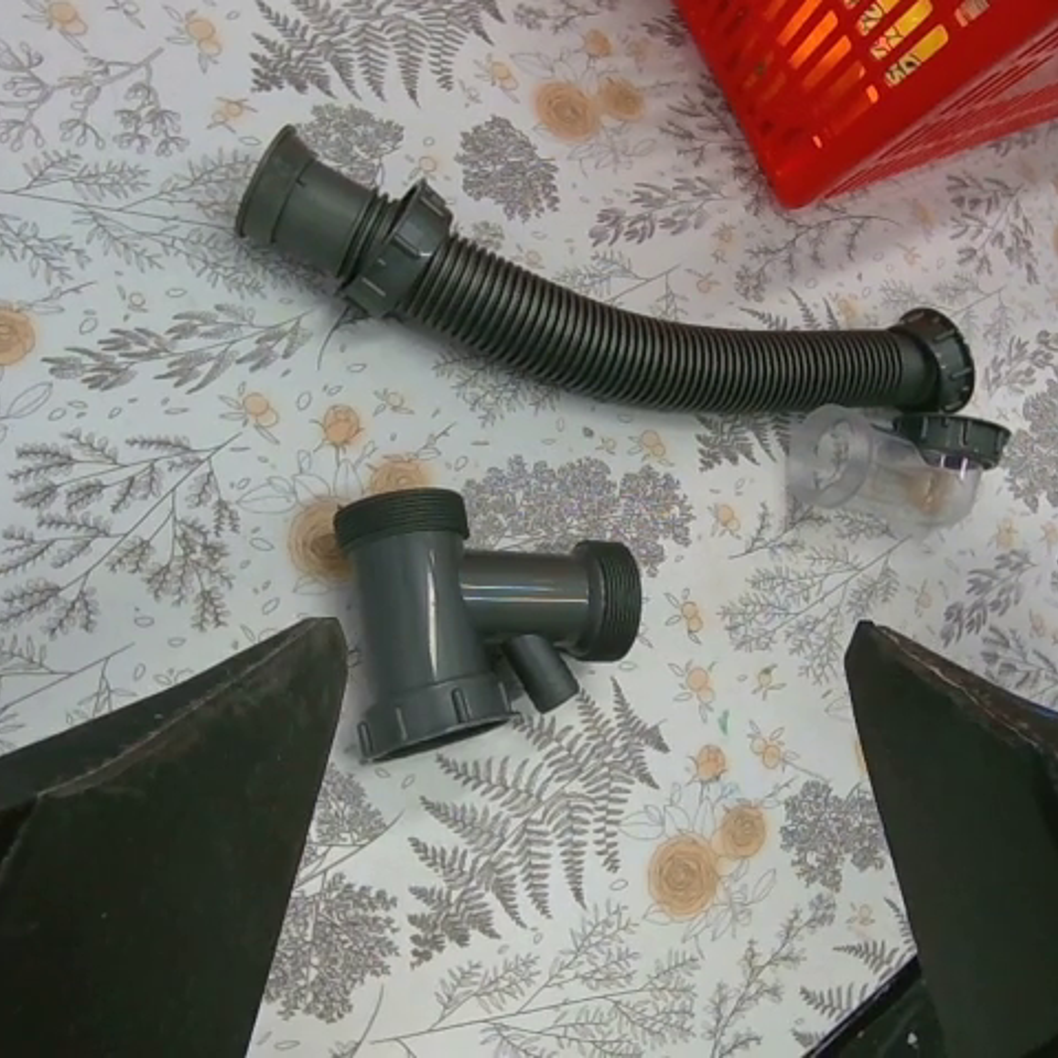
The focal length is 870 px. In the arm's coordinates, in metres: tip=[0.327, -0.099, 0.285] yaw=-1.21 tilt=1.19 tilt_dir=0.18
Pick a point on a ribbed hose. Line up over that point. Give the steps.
Ribbed hose: pixel (565, 340)
Where the gripper would land: (366, 717)
Error right in the picture: about 0.081 m
Error up in the picture: about 0.183 m
Picture right, in the arm's axes = (cos(yaw), sin(yaw)) = (cos(-1.21), sin(-1.21)) = (0.353, -0.936)
Picture up, in the arm's axes = (-sin(yaw), cos(yaw)) = (0.936, 0.353)
Move = error right * picture right + error up * picture up = 0.081 * (0.353, -0.936) + 0.183 * (0.936, 0.353) = (0.200, -0.011) m
Target = tip + move = (0.327, -0.099) + (0.200, -0.011) = (0.527, -0.110) m
Length of the move = sqrt(0.200^2 + (-0.011)^2) = 0.200 m
Lined up to begin with (within 0.02 m)? 0.200 >= 0.02, so no
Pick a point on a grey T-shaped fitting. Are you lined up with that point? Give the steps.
Grey T-shaped fitting: pixel (441, 605)
Where the gripper would land: (366, 717)
Error right in the picture: about 0.025 m
Error up in the picture: about 0.046 m
Picture right, in the arm's axes = (cos(yaw), sin(yaw)) = (cos(-1.21), sin(-1.21)) = (0.353, -0.936)
Picture up, in the arm's axes = (-sin(yaw), cos(yaw)) = (0.936, 0.353)
Move = error right * picture right + error up * picture up = 0.025 * (0.353, -0.936) + 0.046 * (0.936, 0.353) = (0.052, -0.007) m
Target = tip + move = (0.327, -0.099) + (0.052, -0.007) = (0.379, -0.106) m
Length of the move = sqrt(0.052^2 + (-0.007)^2) = 0.052 m
Lined up (within 0.02 m)? 0.052 >= 0.02, so no
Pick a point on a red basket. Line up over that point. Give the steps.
Red basket: pixel (849, 93)
Where the gripper would land: (366, 717)
Error right in the picture: about 0.225 m
Error up in the picture: about 0.344 m
Picture right, in the arm's axes = (cos(yaw), sin(yaw)) = (cos(-1.21), sin(-1.21)) = (0.353, -0.936)
Picture up, in the arm's axes = (-sin(yaw), cos(yaw)) = (0.936, 0.353)
Move = error right * picture right + error up * picture up = 0.225 * (0.353, -0.936) + 0.344 * (0.936, 0.353) = (0.401, -0.089) m
Target = tip + move = (0.327, -0.099) + (0.401, -0.089) = (0.728, -0.188) m
Length of the move = sqrt(0.401^2 + (-0.089)^2) = 0.411 m
Lined up to begin with (within 0.02 m)? 0.411 >= 0.02, so no
